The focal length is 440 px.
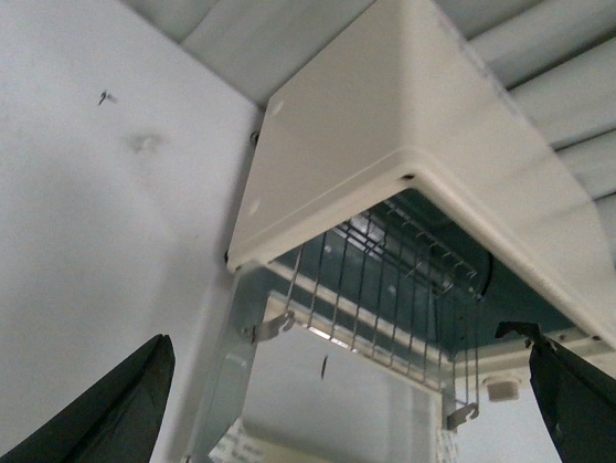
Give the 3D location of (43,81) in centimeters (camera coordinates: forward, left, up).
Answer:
(32.7, 19.7, 11.2)

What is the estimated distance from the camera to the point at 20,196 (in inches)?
11.17

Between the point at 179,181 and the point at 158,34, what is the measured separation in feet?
0.52

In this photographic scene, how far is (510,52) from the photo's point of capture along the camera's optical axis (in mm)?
383

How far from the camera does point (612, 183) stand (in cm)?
46.9

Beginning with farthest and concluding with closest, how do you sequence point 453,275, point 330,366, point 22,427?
point 453,275 > point 330,366 > point 22,427

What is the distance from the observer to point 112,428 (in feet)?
0.24

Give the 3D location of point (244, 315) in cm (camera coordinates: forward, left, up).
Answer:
(30.7, 4.4, -5.9)

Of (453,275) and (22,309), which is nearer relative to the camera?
(22,309)

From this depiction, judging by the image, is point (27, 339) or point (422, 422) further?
point (422, 422)

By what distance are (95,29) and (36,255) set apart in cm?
21.4

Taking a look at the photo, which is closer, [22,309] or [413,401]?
[22,309]

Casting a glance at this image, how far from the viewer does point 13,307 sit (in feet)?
0.84

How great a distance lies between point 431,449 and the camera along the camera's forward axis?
446 mm

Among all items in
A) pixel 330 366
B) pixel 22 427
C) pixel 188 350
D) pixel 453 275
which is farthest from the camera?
pixel 453 275

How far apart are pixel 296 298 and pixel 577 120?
31.6 centimetres

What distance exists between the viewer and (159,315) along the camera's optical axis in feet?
1.03

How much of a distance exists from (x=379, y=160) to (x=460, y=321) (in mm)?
300

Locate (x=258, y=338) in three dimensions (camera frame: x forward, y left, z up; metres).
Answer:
(0.303, 0.034, -0.074)

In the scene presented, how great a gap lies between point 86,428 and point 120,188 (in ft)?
0.97

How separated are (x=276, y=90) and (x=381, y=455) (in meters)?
0.37

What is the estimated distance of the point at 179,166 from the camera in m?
0.38

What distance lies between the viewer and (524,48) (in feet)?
1.24
